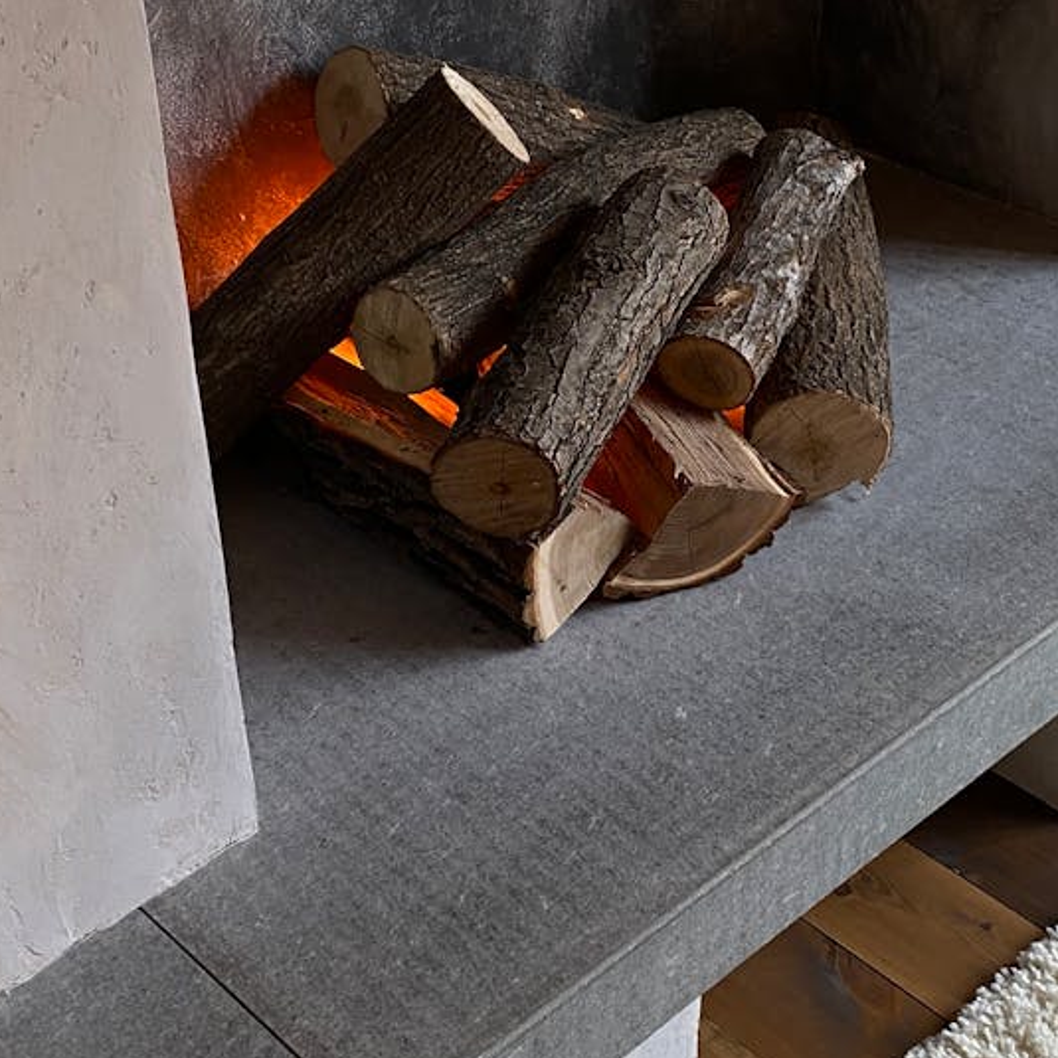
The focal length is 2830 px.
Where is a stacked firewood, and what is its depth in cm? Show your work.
Position in the image: (558, 333)
Edges: (210, 295), (884, 368)
Size in the image = sqrt((884 - 210)^2 + (368 - 295)^2) = 678 px
Actual size: about 48.0 cm
Depth = focal length * actual size / size in the image = 2830 * 48.0 / 678 = 200.4 cm
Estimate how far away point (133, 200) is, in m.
1.546
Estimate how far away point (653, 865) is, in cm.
177.5
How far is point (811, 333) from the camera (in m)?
2.036
